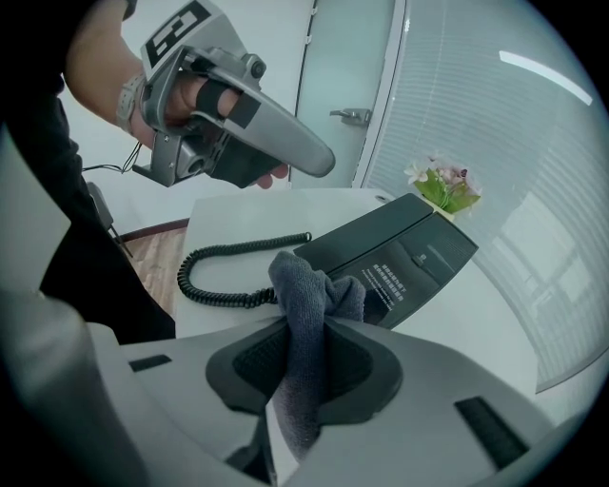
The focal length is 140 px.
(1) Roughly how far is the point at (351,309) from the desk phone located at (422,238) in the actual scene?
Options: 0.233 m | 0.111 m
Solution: 0.111 m
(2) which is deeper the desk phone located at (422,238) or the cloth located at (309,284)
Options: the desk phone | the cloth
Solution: the desk phone
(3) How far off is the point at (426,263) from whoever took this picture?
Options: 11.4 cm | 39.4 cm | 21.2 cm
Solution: 11.4 cm
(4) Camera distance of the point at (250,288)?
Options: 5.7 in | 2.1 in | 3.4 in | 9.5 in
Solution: 5.7 in
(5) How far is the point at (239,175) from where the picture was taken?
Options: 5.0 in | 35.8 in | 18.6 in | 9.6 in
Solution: 5.0 in
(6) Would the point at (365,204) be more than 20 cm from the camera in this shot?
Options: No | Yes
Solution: Yes
